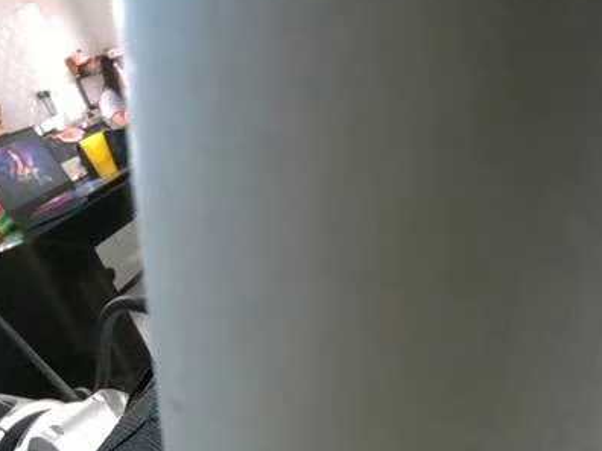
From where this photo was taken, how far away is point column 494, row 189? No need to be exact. Approx. 5 cm
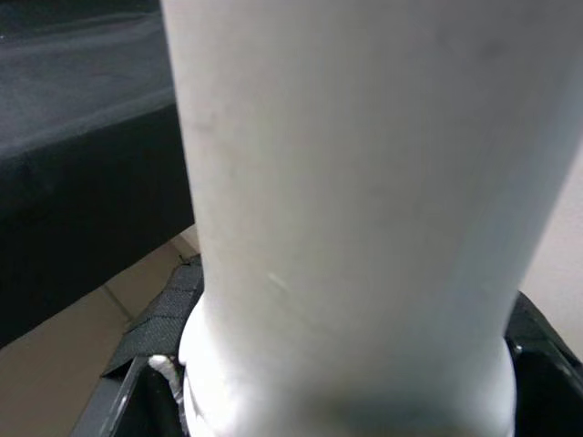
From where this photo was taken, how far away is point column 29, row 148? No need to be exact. Approx. 15 cm
